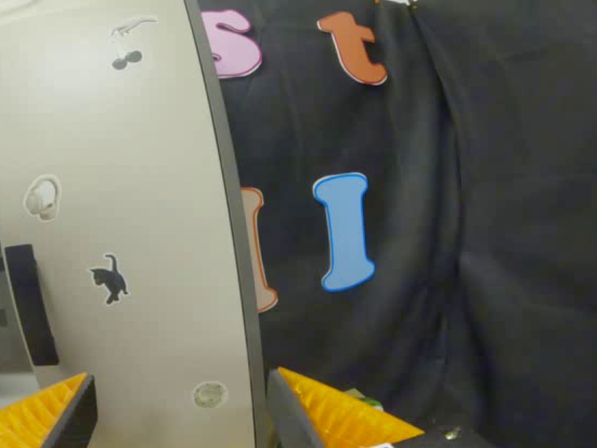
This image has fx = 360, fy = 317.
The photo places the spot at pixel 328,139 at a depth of 79 cm.
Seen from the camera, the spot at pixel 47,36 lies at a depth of 28 cm.
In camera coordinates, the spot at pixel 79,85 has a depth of 30 cm.
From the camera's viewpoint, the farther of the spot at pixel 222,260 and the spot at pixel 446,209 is the spot at pixel 446,209.
